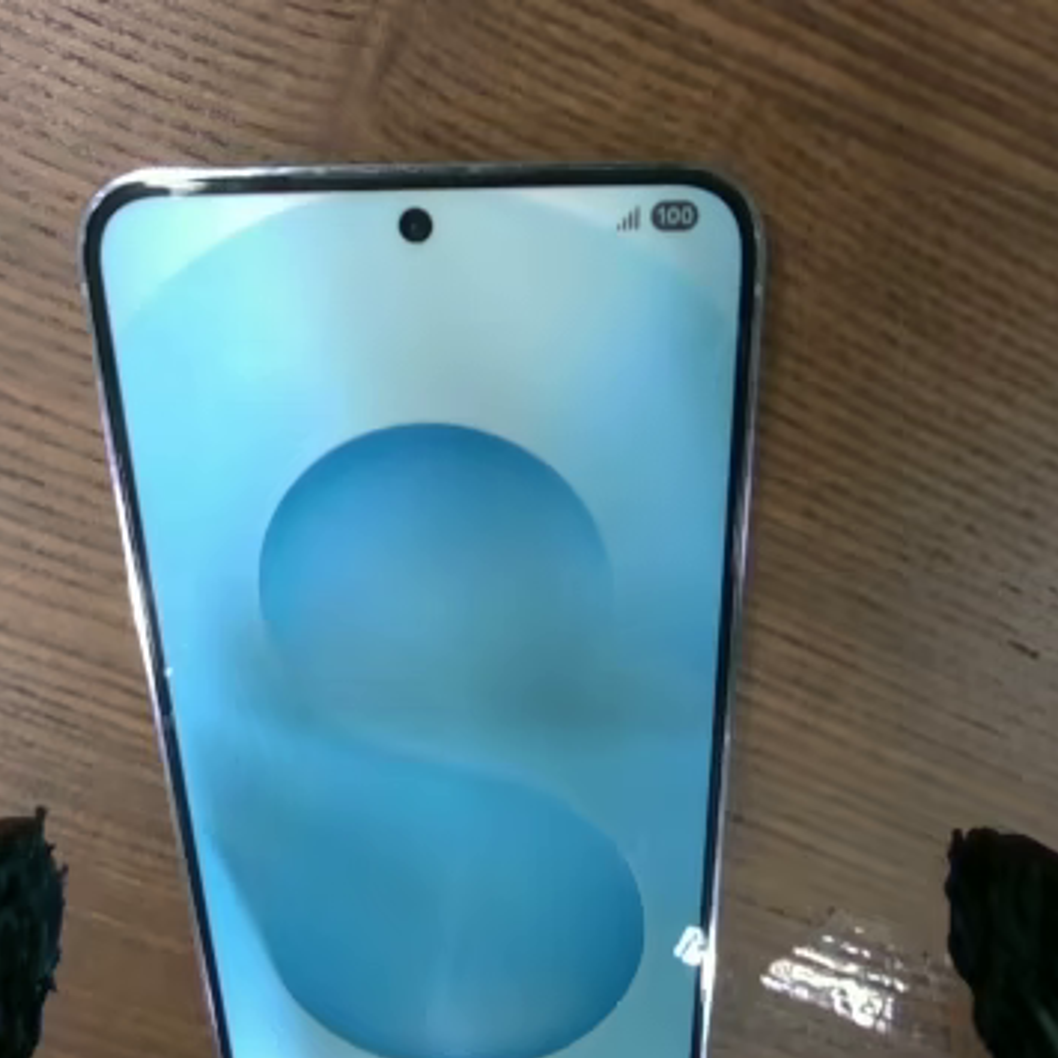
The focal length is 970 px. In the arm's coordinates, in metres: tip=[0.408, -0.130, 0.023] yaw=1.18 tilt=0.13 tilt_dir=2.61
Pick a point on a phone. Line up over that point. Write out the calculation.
Phone: at (424, 353)
Where the gripper would land: (512, 739)
Offset right in the image ~ -0.010 m
Offset up in the image ~ 0.048 m
Image right, in the arm's axes = (cos(yaw), sin(yaw)) = (cos(1.18), sin(1.18)) = (0.381, 0.925)
Image up, in the arm's axes = (-sin(yaw), cos(yaw)) = (-0.925, 0.381)
Move = offset right * image right + offset up * image up = -0.010 * (0.381, 0.925) + 0.048 * (-0.925, 0.381) = (-0.048, 0.009) m
New position = tip + move = (0.408, -0.130) + (-0.048, 0.009) = (0.360, -0.121) m
Length of the move = sqrt((-0.048)**2 + 0.009**2) = 0.049 m
Lined up before moving (within 0.02 m)? 0.049 >= 0.02, so no
